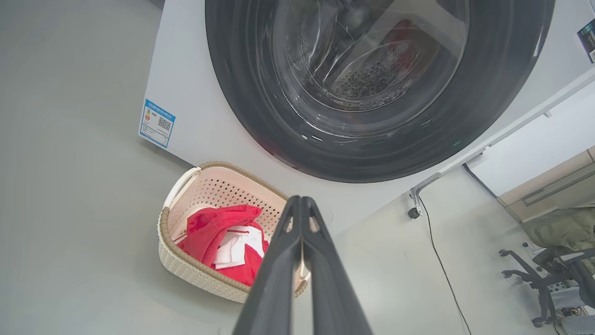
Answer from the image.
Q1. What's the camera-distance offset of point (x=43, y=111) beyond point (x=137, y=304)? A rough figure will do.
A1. ~87 mm

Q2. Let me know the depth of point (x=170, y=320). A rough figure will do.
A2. ~396 mm

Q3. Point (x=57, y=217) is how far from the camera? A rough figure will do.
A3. ~386 mm

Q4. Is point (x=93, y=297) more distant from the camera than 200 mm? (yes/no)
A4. Yes

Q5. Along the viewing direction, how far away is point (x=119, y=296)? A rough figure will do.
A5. ~372 mm

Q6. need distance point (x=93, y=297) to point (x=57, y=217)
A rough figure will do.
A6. ~159 mm

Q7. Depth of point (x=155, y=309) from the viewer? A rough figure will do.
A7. ~391 mm

